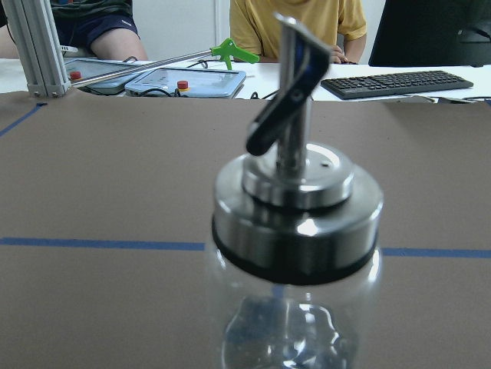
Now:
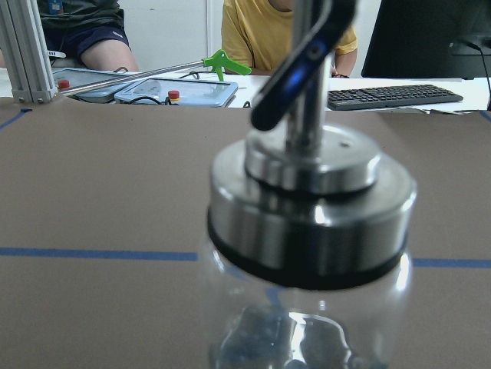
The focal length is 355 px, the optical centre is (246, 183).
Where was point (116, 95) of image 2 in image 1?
[126, 86]
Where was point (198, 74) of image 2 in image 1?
[206, 62]
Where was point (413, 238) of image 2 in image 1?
[411, 230]
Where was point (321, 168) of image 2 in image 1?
[304, 188]
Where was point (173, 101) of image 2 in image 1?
[182, 92]
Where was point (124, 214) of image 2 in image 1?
[138, 206]
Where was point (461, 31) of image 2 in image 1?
[470, 18]
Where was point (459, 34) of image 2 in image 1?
[469, 22]
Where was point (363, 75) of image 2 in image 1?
[370, 64]
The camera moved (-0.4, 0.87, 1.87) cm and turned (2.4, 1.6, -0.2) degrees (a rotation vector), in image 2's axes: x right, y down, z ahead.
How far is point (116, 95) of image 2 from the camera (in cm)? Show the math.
In image 1: (126, 86)
Lens distortion: small
Without the rotation = (126, 86) rotated by (-2.4, -1.6, 0.2) degrees = (116, 101)
Shift in y = 101 - 95 = 6 px, too small to triangulate
Depth ≈ 93.6 cm
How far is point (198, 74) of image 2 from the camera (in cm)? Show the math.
In image 1: (206, 62)
Lens distortion: small
Without the rotation = (206, 62) rotated by (-2.4, -1.6, 0.2) degrees = (197, 78)
Shift in y = 78 - 74 = 4 px, too small to triangulate
Depth ≈ 119.6 cm
